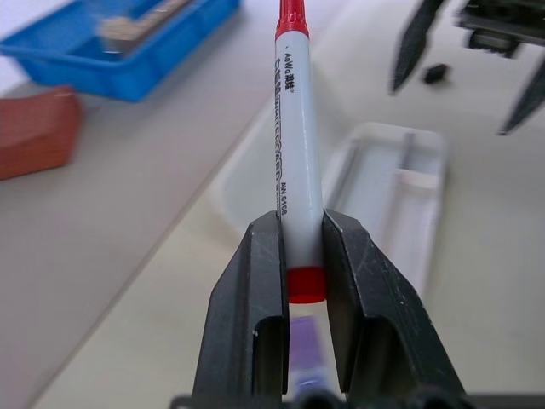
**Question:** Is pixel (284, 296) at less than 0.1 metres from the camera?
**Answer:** Yes.

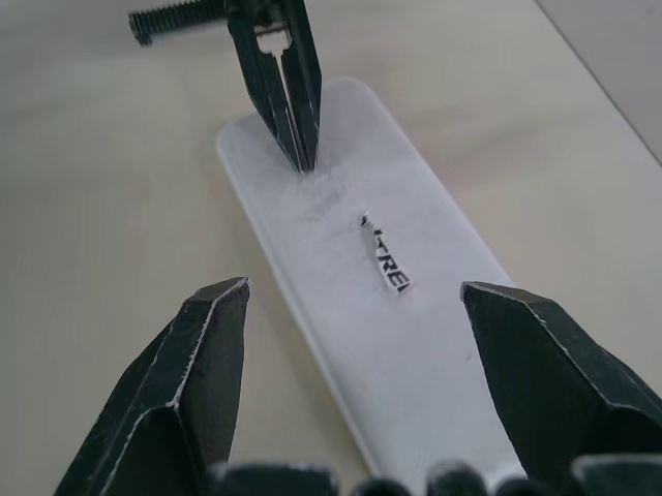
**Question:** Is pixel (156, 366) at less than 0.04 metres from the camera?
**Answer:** No.

